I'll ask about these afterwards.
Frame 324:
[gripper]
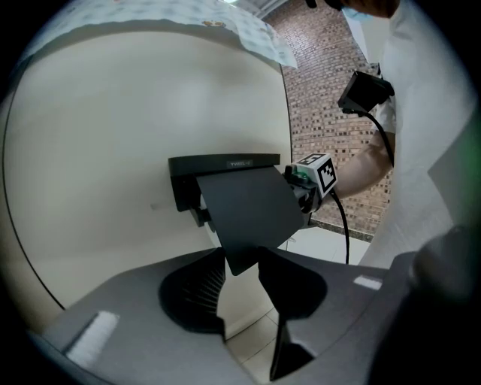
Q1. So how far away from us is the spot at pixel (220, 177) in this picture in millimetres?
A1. approximately 122 millimetres

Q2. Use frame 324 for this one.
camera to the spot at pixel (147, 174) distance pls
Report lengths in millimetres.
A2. approximately 162 millimetres

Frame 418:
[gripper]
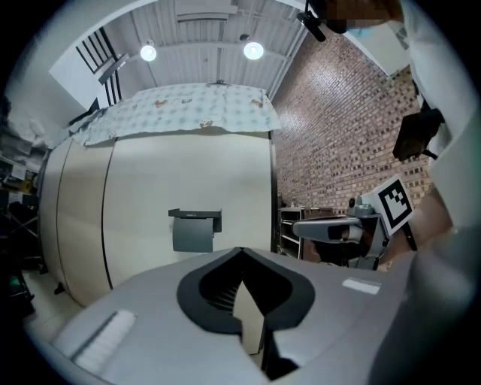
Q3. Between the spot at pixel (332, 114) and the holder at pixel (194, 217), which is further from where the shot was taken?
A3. the spot at pixel (332, 114)

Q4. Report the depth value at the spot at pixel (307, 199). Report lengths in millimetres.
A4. approximately 2009 millimetres

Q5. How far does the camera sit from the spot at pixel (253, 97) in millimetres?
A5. approximately 489 millimetres

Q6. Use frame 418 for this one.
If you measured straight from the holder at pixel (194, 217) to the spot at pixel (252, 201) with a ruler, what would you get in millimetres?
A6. approximately 208 millimetres

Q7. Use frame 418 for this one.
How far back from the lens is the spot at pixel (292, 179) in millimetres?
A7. approximately 2518 millimetres

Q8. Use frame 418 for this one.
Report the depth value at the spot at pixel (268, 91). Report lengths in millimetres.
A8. approximately 3161 millimetres

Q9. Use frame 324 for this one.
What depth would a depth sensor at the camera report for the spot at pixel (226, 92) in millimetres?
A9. approximately 215 millimetres

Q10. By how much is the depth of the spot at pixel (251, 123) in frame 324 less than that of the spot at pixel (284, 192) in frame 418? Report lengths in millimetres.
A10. 2593 millimetres

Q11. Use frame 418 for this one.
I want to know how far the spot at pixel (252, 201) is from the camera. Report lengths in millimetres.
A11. approximately 418 millimetres

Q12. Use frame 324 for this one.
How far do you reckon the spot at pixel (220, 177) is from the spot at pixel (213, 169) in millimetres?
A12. approximately 12 millimetres

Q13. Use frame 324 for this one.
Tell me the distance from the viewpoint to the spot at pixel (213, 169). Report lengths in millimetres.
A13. approximately 123 millimetres

